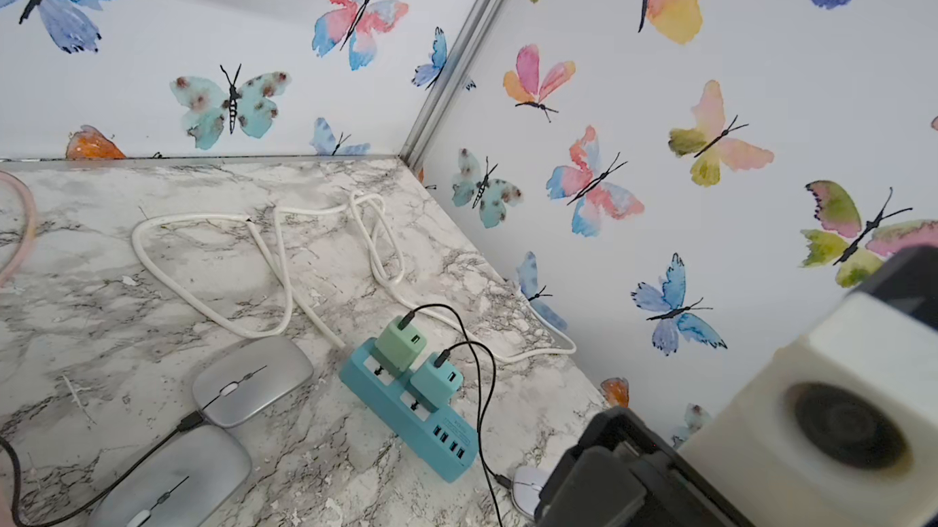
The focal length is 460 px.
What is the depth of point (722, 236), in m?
0.629
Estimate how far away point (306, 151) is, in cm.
71.8
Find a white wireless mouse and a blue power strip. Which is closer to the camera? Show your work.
White wireless mouse: at (147, 515), depth ~ 29.8 cm
Blue power strip: at (438, 433), depth ~ 45.9 cm
Depths: 29.8 < 45.9
Closer to the camera: white wireless mouse
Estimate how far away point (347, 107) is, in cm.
71.3
